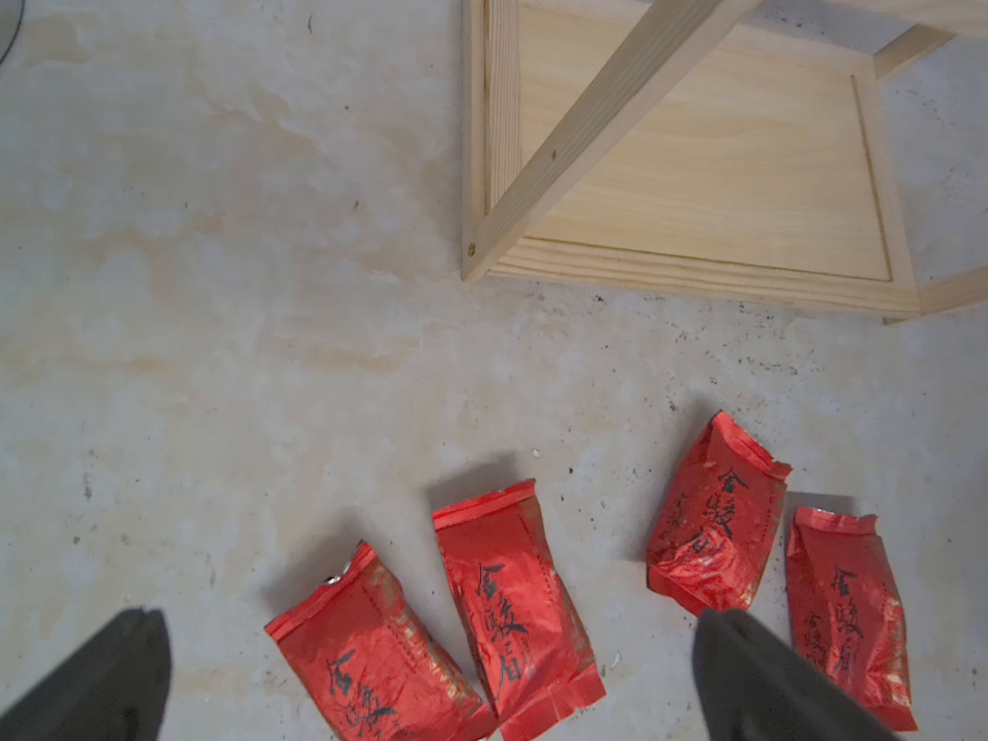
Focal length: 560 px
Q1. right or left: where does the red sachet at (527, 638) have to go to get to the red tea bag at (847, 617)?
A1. Right.

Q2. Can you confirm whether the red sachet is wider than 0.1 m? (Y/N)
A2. N.

